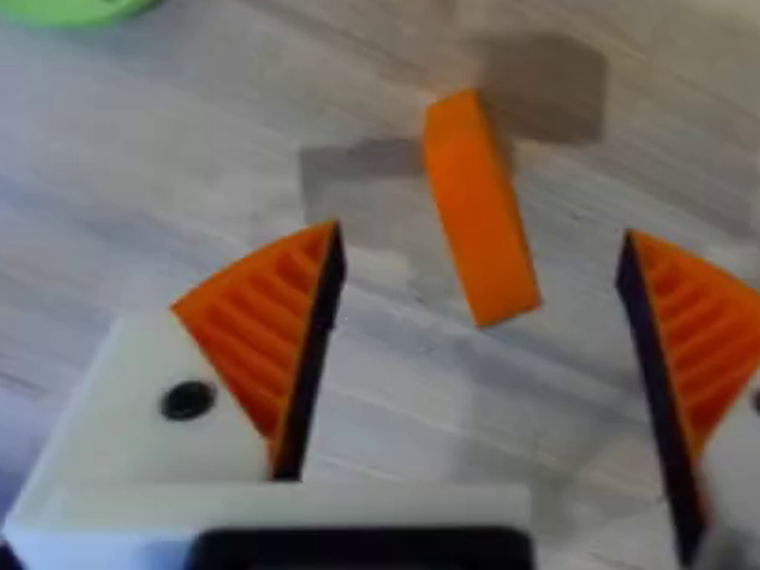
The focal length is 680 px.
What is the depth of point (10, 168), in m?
0.253
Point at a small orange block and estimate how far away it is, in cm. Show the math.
Location: (463, 164)
Endpoints: (440, 219), (513, 197)
Size in the image = sqrt((513 - 440)^2 + (219 - 197)^2) = 76 px
True size ≈ 2.2 cm
Depth = focal length * true size / size in the image = 680 * 2.2 / 76 = 19.7 cm
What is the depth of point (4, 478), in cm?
32.0
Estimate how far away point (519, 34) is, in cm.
24.0
